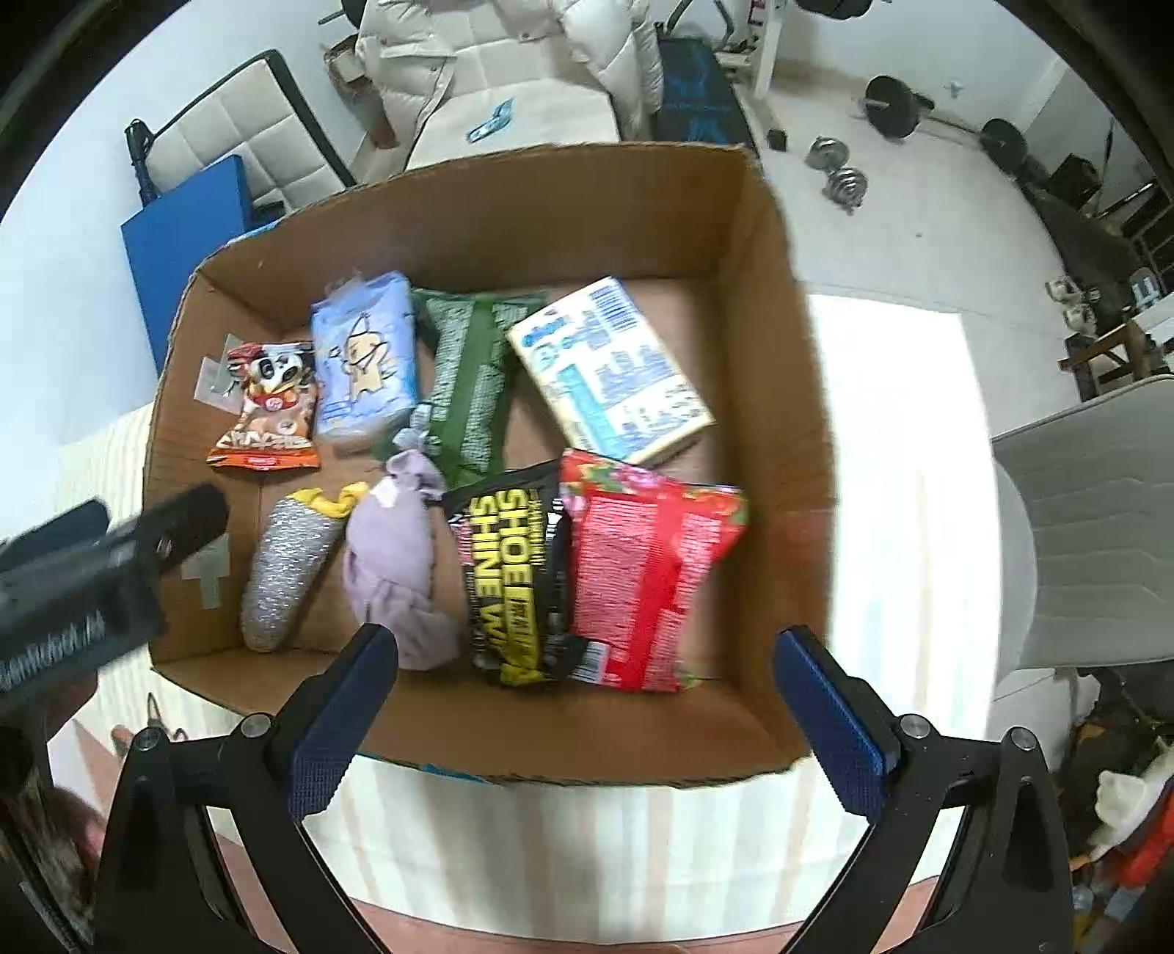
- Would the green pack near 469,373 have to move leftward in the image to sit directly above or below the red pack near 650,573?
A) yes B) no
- B) no
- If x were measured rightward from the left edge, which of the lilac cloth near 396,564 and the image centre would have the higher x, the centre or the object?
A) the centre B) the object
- A) the centre
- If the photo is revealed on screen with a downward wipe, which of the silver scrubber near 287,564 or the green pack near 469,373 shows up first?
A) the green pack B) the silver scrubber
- A) the green pack
